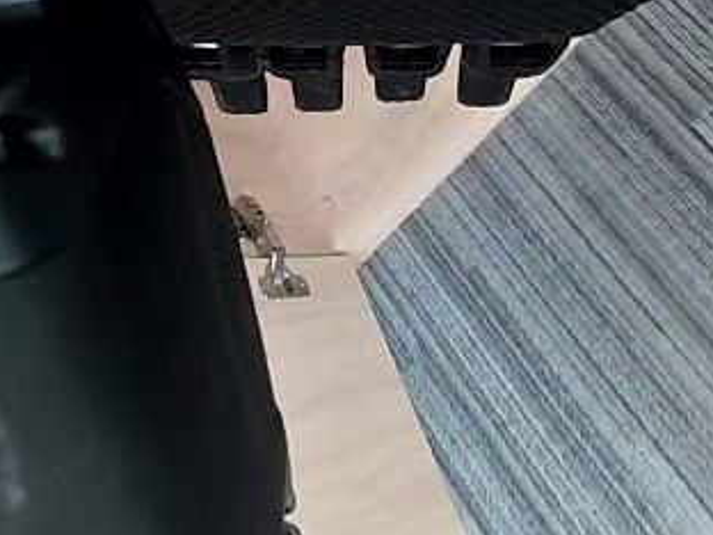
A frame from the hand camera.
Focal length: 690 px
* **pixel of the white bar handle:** Not in view.
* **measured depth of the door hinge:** 600 millimetres.
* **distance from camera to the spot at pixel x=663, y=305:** 571 millimetres.
